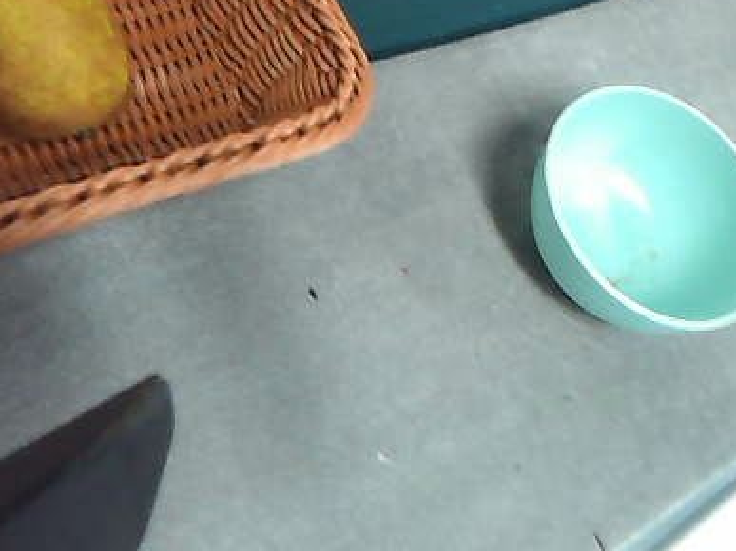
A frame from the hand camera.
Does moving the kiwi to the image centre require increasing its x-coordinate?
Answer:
yes
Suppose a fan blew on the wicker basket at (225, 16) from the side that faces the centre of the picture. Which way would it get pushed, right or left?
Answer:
left
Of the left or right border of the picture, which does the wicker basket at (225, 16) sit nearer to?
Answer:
left
